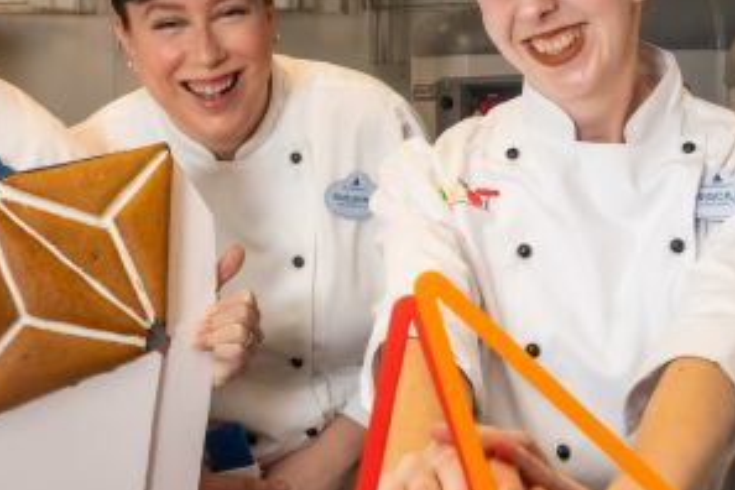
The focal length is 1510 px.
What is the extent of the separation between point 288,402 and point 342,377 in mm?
87

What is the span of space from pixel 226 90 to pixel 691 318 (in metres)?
0.77

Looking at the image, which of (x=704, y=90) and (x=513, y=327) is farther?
(x=704, y=90)

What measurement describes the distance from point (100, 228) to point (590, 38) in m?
0.52

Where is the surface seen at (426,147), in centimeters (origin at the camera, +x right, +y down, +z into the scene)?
(6, -11, 162)

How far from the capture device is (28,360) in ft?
4.81

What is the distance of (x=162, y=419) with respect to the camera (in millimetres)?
1563

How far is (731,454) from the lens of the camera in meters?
1.40

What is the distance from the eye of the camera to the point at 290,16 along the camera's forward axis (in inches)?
205

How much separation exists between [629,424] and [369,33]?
3.97 meters

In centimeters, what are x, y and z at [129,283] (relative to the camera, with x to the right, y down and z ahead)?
(-24, 4, 153)

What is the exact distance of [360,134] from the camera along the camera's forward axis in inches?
79.7

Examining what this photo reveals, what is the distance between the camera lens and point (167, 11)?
1878mm

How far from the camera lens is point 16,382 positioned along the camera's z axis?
1464 millimetres

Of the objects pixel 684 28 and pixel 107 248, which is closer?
pixel 107 248

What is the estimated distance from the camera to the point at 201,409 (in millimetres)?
1588

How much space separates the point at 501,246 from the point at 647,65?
0.83 feet

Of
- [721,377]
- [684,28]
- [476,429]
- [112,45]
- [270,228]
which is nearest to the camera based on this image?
[476,429]

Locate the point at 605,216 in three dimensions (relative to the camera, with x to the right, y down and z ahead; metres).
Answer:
(0.24, -0.03, 1.51)

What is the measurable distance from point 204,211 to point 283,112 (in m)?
0.43

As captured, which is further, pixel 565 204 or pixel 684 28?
pixel 684 28

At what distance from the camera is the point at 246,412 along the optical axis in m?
1.93

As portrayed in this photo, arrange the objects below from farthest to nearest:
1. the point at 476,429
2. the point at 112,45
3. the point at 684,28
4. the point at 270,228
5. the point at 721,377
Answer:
the point at 112,45 → the point at 684,28 → the point at 270,228 → the point at 721,377 → the point at 476,429
